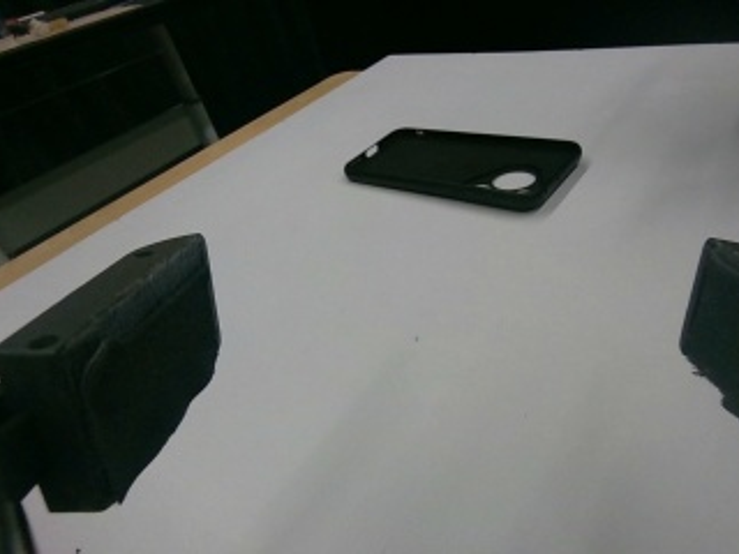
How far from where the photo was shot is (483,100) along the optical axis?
46.2 cm

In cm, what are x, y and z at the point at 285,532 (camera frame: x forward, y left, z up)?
(18.7, 3.1, -9.4)

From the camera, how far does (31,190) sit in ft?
5.148

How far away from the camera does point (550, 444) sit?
18.6cm

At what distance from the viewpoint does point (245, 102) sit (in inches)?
94.13

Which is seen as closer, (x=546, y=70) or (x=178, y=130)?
(x=546, y=70)

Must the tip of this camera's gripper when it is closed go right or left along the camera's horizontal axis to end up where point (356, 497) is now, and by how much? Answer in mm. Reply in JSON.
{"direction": "left", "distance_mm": 24}

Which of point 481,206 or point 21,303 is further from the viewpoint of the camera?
point 21,303

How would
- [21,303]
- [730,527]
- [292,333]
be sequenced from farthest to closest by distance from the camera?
[21,303], [292,333], [730,527]

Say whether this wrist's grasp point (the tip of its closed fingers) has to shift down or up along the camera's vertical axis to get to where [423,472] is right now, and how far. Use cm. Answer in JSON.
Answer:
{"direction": "down", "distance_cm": 7.3}

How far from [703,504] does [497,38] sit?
1362 mm

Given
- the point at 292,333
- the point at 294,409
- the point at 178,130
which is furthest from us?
the point at 178,130

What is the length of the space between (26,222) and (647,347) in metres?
1.794

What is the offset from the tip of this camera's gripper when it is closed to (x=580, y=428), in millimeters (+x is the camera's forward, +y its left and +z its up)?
(78, -63, -57)

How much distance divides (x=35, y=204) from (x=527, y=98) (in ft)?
5.286

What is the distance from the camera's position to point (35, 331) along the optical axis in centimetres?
6.6

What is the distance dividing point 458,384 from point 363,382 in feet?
0.145

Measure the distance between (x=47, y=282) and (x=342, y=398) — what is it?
0.278 m

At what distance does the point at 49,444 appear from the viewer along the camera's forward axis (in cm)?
6.5

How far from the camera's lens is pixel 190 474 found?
0.218m

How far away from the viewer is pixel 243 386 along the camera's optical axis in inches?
9.88

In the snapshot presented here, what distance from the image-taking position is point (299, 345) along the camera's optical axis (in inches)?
10.41

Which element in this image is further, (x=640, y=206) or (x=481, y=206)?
(x=481, y=206)

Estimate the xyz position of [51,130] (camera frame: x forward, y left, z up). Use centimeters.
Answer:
(180.8, 108.4, 50.4)

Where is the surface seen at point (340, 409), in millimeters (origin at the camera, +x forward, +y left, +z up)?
(225, 12, -59)

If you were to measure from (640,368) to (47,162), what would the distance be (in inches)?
81.69

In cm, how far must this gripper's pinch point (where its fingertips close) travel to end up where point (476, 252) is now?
18.4
